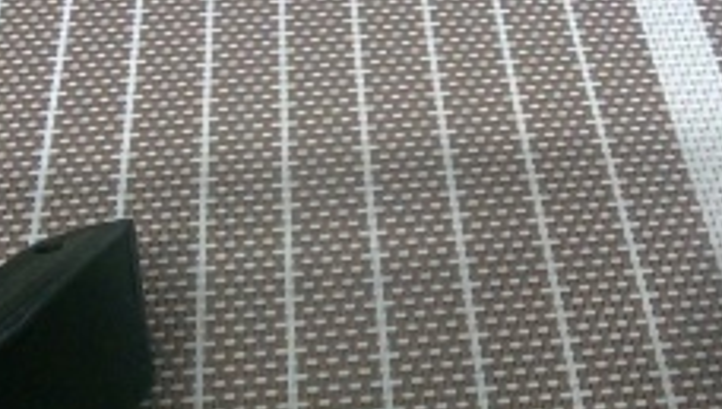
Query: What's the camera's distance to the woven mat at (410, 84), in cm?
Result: 12 cm
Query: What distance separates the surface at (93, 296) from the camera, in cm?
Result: 8 cm
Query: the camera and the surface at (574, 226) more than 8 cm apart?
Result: Yes
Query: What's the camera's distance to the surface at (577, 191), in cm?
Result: 10 cm
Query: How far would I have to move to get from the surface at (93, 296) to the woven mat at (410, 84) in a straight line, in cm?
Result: 6 cm
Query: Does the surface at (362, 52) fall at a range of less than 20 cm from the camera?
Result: Yes
